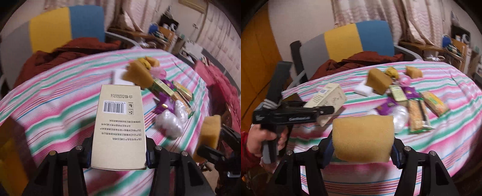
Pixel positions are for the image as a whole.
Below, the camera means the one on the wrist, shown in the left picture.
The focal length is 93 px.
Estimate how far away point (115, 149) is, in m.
0.076
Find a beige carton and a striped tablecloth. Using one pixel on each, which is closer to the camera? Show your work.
Beige carton: at (119, 120), depth ~ 9.1 cm
Striped tablecloth: at (60, 105), depth ~ 19.4 cm
Comparison: 9.1 < 19.4
Answer: beige carton
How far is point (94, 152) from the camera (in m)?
0.073
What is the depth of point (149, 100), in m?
0.242
